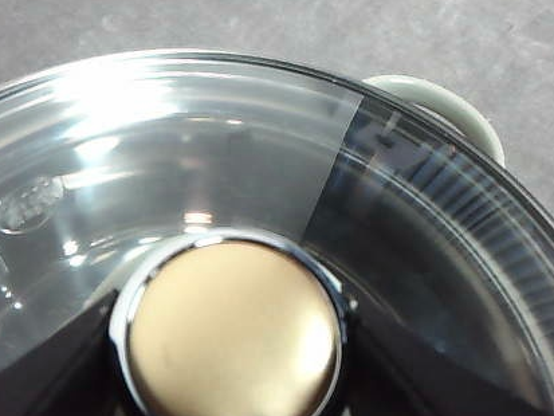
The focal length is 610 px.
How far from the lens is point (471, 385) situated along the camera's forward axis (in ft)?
0.302

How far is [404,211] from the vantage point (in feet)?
0.683

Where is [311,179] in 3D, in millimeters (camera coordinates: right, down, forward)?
(12, -10, 213)

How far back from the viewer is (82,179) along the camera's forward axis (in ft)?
0.644

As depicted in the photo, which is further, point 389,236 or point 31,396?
point 389,236

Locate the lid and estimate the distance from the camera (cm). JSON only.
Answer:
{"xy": [195, 152], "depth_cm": 20.6}

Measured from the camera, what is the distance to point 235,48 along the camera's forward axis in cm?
40.6

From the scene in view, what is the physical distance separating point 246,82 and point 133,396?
132mm

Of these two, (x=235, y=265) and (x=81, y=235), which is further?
(x=81, y=235)

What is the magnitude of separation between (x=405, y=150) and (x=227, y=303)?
0.117 meters

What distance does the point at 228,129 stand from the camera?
20.7cm

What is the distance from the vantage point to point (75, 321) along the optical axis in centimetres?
11.2

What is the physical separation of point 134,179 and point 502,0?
1.213ft

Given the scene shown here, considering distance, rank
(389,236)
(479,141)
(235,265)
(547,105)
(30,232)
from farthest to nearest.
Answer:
(547,105) > (479,141) > (389,236) > (30,232) > (235,265)

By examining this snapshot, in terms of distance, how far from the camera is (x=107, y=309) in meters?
0.118

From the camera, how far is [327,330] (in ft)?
0.356

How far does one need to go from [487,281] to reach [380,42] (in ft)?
0.878

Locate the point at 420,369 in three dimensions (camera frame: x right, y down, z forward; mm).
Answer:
(22, 25, 97)
